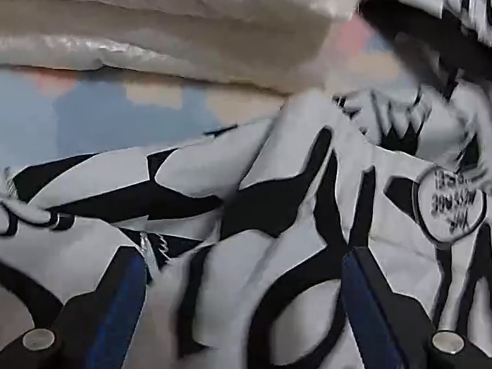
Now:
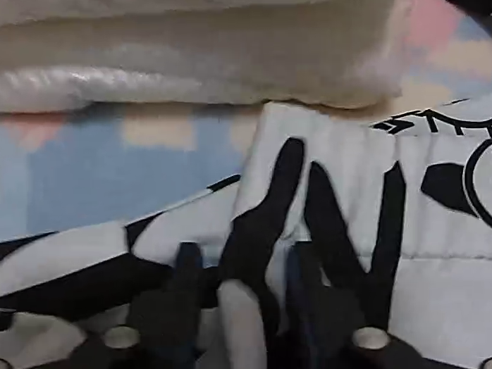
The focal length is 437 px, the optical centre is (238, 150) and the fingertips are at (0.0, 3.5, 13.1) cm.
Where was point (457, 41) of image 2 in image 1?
[367, 51]
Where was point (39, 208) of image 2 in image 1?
[65, 142]
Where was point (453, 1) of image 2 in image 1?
[368, 20]
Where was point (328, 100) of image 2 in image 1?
[274, 86]
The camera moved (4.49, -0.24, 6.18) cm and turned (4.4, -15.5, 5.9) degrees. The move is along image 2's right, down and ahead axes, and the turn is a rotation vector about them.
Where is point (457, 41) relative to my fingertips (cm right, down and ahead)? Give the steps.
In image 1: (367, 51)
Lens distortion: too large to triangulate
Depth ≈ 19.2 cm
Right of the camera ≈ 10.8 cm
Down from the camera ≈ -5.4 cm
Offset = (right, down, depth) − fingertips = (10.8, -5.4, 19.2) − (0.0, 3.5, 13.1) = (10.8, -8.9, 6.1) cm
Would the fingertips close on that exact spot? no
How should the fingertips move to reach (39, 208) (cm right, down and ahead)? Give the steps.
In image 1: (65, 142)
Lens distortion: noticeable, but triangulation still works here
With the camera's turn undone = (65, 142) rotated by (-4.4, 15.5, -5.9) degrees = (193, 186)
Shift in x = 193 − 39 = 154 px
Pixels from centre = 193 − 238 = -45 px
Depth = (focal length × move right − pixels from centre × move ahead) ÷ shift = (437 × 4.49 − (-45) × 6.18) ÷ 154 = (1962.13 − (-278.1)) ÷ 154 = 2240.23 ÷ 154 = 14.5 cm
Right of the camera ≈ -7.2 cm
Down from the camera ≈ 2.1 cm
Offset = (right, down, depth) − fingertips = (-7.2, 2.1, 14.5) − (0.0, 3.5, 13.1) = (-7.2, -1.4, 1.4) cm
Would the fingertips close on that exact spot? no
